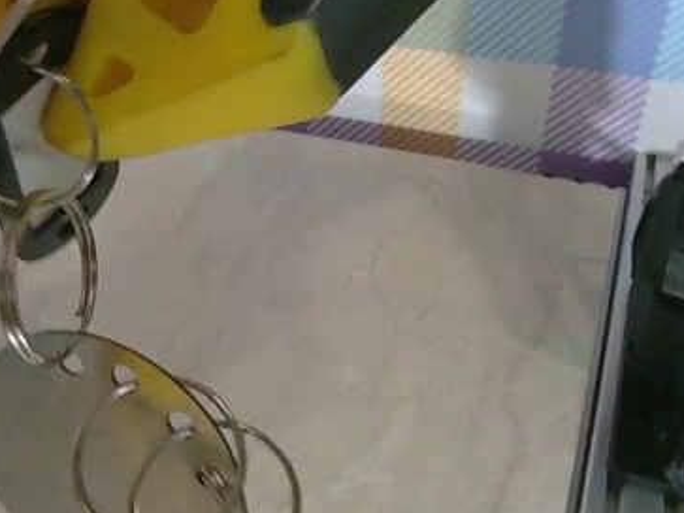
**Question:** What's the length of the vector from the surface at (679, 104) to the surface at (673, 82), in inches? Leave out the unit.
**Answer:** 0.9

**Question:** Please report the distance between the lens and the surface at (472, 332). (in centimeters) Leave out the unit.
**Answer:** 51.9

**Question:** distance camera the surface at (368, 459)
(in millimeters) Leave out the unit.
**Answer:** 429

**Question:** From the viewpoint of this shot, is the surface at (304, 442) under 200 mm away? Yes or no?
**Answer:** no

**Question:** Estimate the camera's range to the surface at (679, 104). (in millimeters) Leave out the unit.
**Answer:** 697

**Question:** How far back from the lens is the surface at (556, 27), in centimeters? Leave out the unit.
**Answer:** 70.0

